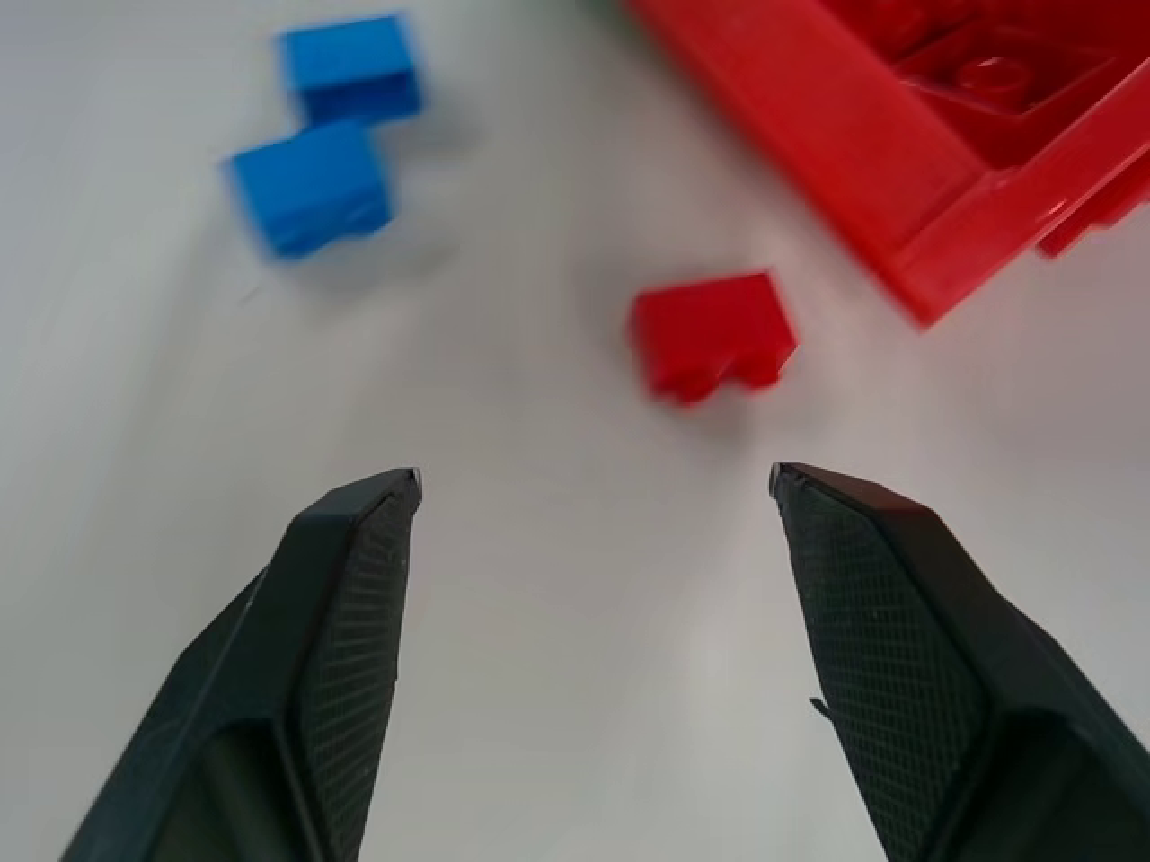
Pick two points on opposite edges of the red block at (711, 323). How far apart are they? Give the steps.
Physical span ≈ 2.4 cm
Opposite edges: (702, 281), (724, 384)
Span in the image = sqrt((724 - 702)^2 + (384 - 281)^2) = 105 px
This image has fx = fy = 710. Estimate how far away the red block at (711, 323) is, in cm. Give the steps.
Depth = focal length * physical span / span in the image = 710 * 2.4 / 105 = 16.2 cm
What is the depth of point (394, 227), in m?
0.180
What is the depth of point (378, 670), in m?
0.078
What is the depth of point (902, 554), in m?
0.069
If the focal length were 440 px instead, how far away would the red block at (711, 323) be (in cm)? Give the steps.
Depth = focal length * physical span / span in the image = 440 * 2.4 / 105 = 10.1 cm
